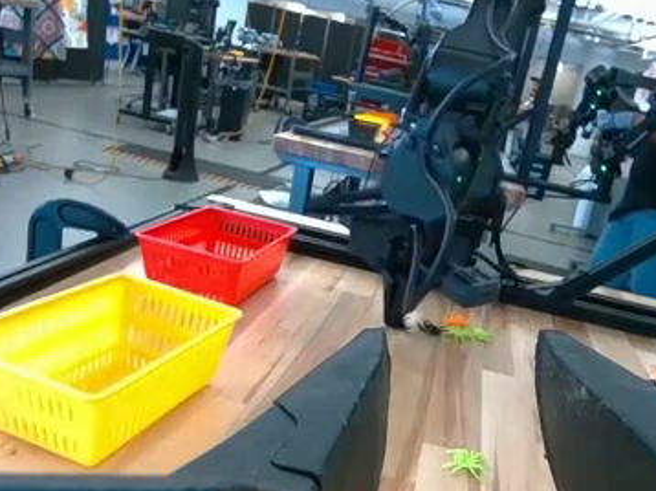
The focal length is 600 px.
> Which vertical rule-of-thirds line is the yellow basket @ [77, 365] nearer to: right or left?
Left.
> Looking at a transparency of this image from its reverse side, is the yellow basket @ [77, 365] to the left or right?
Right.
> Which way should the gripper drift, right or left, to bump into the green spider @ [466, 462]?
Right.
> To slide the green spider to the nearest side edge of the photo, which way should it move, right or left?
Right.
